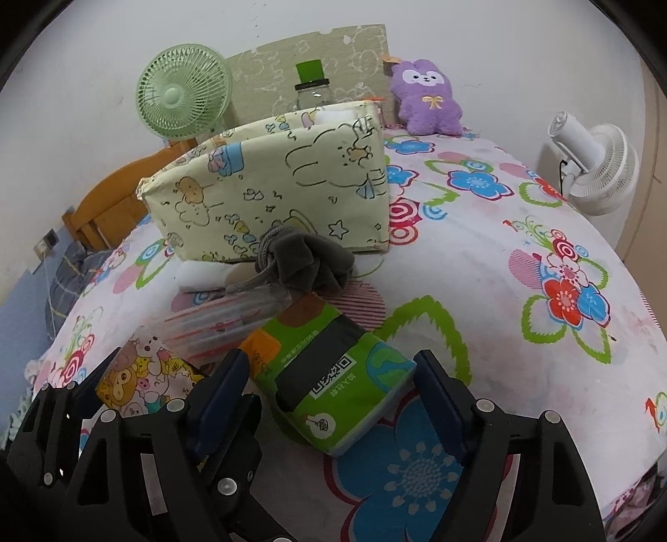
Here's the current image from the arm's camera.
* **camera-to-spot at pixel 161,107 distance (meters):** 0.324
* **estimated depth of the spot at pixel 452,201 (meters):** 0.224
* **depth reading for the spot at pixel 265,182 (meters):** 0.153
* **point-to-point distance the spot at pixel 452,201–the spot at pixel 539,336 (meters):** 0.160
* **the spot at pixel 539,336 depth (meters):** 0.111
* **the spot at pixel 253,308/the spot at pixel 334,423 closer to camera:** spot at pixel 334,423
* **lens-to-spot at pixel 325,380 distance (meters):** 0.101
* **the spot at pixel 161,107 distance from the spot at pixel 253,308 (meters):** 0.489
